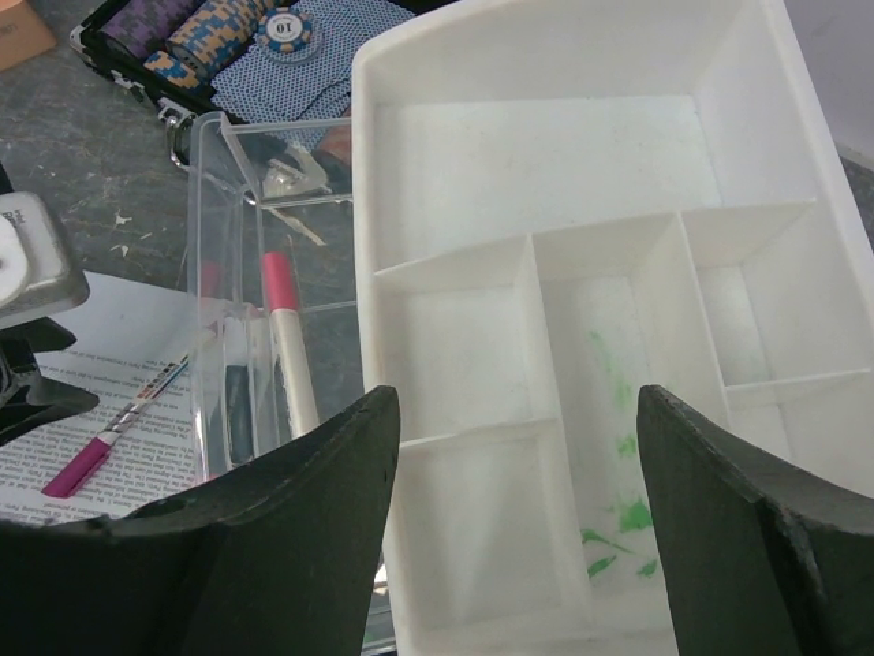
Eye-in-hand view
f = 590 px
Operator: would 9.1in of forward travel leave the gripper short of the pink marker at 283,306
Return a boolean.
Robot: false
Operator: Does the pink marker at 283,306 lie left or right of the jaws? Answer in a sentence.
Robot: The side of the gripper that the pink marker at 283,306 is on is the left.
